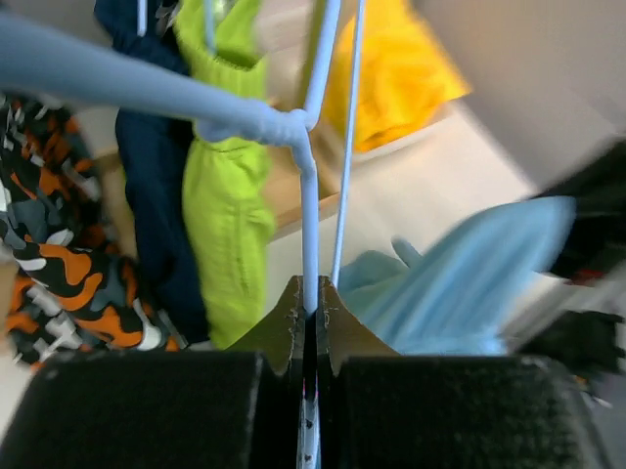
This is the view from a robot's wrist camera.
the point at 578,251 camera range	10 inches.
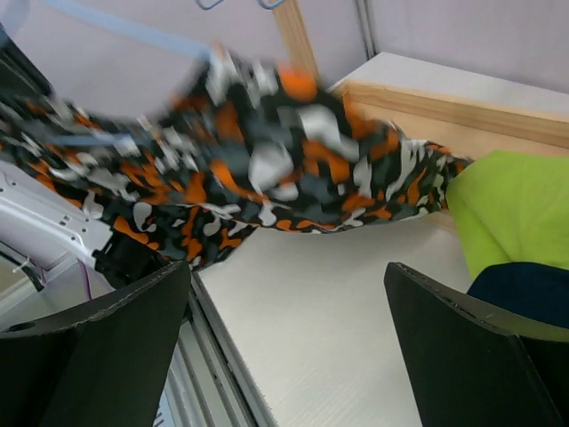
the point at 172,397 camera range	19 inches.
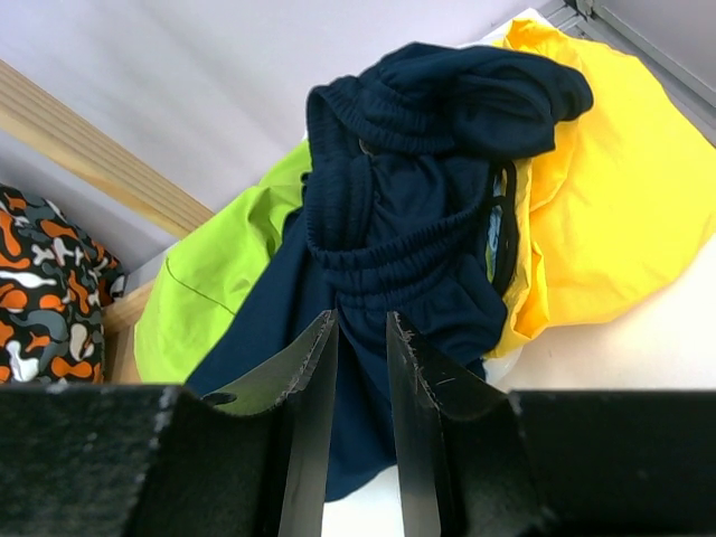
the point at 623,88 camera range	13 inches.
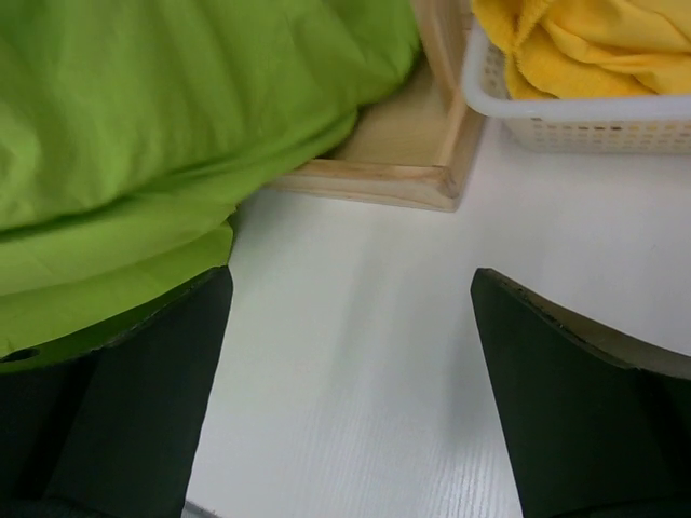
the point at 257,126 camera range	13 inches.
